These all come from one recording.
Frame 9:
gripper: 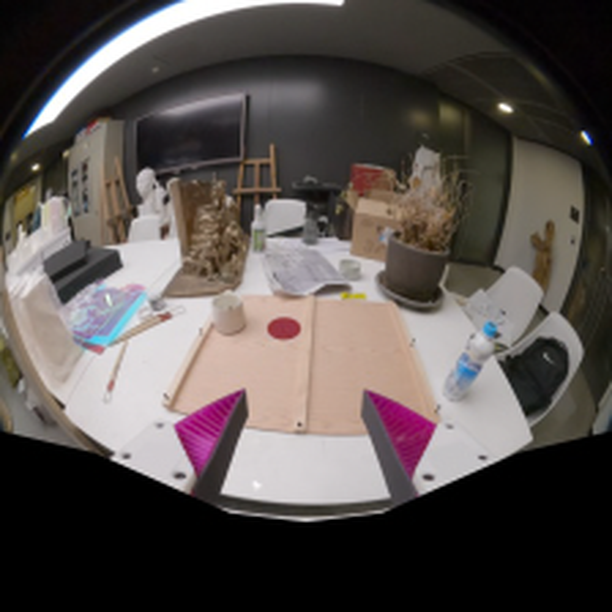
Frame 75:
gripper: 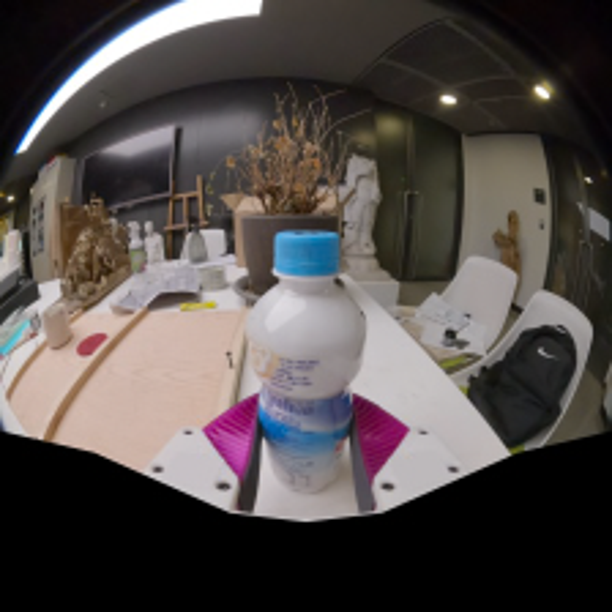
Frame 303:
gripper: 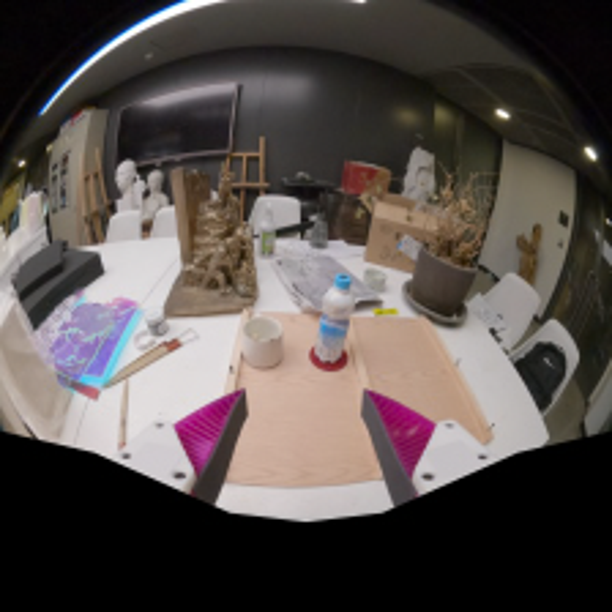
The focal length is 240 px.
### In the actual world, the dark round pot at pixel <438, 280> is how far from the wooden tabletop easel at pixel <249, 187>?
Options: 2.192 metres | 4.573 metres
2.192 metres

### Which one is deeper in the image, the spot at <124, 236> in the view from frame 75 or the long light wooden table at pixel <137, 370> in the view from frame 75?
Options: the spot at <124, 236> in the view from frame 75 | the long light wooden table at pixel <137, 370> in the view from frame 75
the spot at <124, 236> in the view from frame 75

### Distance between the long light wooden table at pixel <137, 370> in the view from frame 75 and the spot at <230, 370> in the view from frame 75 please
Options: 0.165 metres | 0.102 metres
0.165 metres

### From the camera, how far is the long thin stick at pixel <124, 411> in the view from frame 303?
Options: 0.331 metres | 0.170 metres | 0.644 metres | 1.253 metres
0.331 metres

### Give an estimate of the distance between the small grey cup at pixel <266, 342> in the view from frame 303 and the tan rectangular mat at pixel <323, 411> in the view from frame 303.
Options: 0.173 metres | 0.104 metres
0.173 metres

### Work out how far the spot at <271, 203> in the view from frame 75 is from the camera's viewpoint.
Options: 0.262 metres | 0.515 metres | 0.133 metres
0.515 metres

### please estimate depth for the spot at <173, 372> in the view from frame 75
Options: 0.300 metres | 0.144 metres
0.300 metres

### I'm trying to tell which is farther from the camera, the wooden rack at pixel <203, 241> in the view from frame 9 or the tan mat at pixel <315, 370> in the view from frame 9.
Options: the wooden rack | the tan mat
the wooden rack

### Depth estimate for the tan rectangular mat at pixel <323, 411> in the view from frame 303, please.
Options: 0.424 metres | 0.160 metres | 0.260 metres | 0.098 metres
0.424 metres

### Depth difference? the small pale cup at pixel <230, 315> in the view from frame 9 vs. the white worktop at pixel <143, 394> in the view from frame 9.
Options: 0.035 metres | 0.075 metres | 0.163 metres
0.163 metres

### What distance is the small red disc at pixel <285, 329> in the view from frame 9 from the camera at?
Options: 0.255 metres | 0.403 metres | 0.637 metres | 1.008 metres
0.637 metres

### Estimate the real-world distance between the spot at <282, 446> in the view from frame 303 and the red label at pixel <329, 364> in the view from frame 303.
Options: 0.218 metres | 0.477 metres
0.218 metres

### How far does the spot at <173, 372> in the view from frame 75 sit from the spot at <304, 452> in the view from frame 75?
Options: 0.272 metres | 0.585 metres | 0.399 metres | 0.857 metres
0.272 metres

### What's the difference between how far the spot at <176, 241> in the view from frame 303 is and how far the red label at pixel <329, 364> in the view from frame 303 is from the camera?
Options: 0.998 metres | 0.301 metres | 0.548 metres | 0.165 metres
0.548 metres

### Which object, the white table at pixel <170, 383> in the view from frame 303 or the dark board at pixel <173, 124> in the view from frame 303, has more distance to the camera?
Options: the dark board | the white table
the dark board

